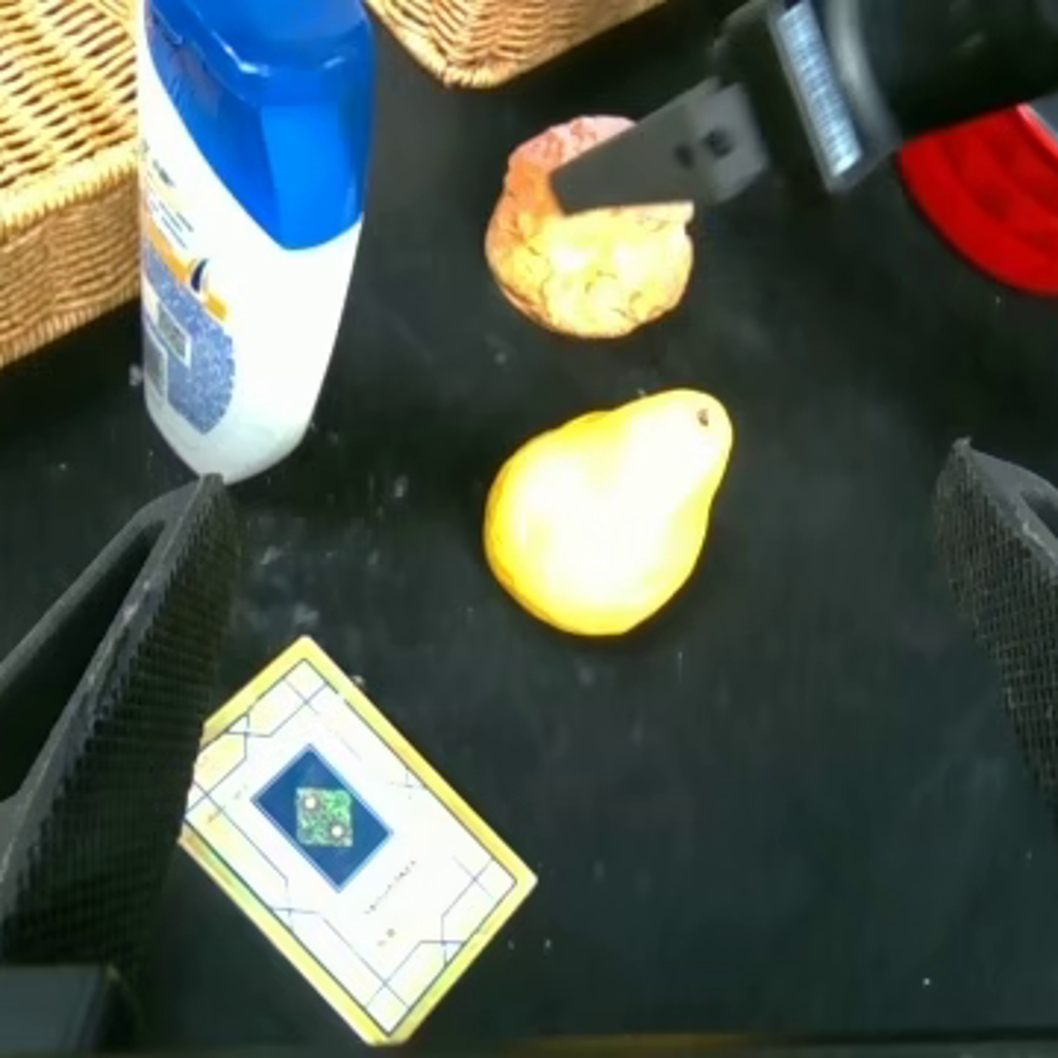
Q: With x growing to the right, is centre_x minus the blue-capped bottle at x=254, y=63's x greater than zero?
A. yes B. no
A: A.
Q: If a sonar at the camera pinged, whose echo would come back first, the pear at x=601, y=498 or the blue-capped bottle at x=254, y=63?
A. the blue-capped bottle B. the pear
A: A.
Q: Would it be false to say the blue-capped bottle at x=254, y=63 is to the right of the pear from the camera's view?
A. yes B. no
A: A.
